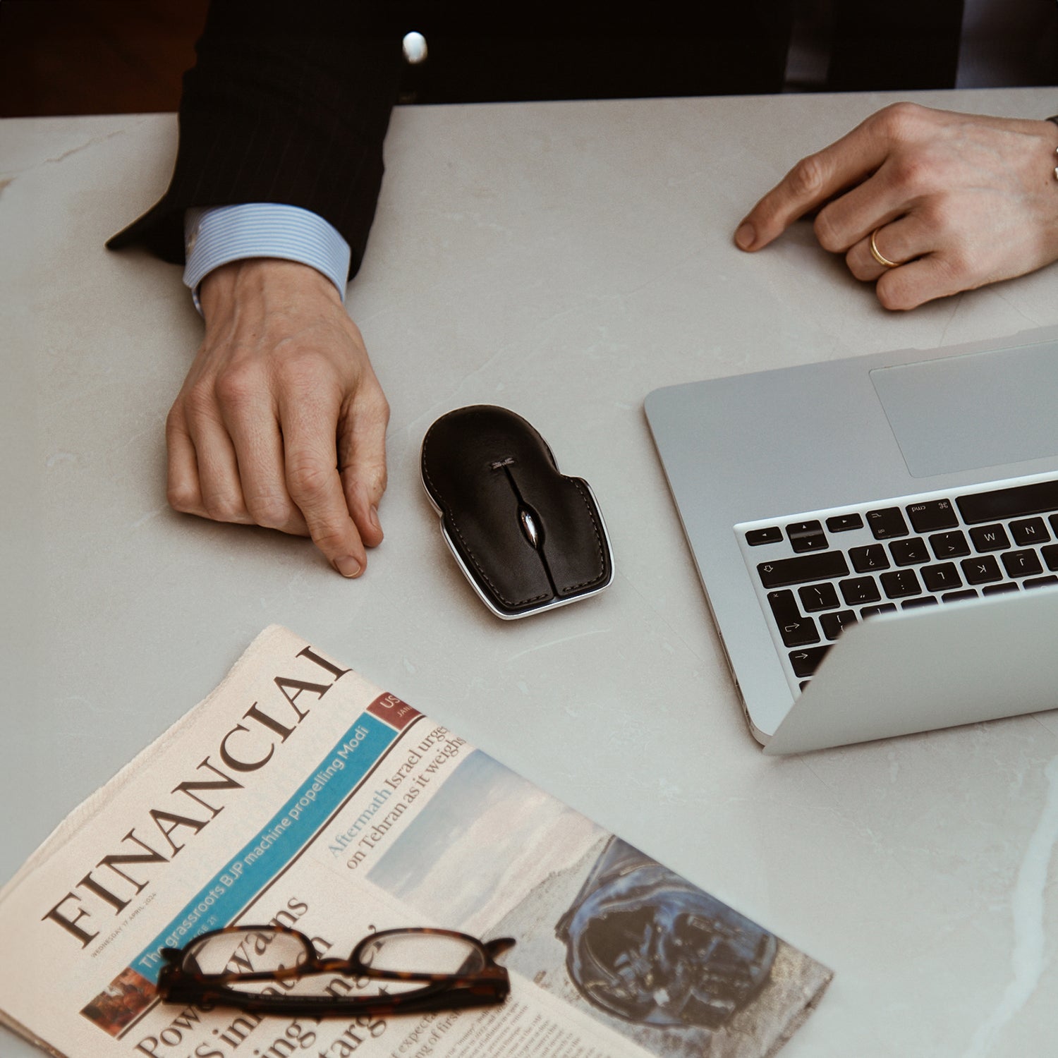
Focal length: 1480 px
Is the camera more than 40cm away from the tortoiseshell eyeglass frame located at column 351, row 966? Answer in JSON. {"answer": true}
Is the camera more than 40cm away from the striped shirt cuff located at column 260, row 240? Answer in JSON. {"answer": true}
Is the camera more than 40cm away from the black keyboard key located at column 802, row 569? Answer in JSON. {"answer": true}
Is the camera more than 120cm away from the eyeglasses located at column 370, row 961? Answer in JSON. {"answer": false}
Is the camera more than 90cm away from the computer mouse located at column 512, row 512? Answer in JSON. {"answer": false}
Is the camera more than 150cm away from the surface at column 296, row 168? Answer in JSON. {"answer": false}
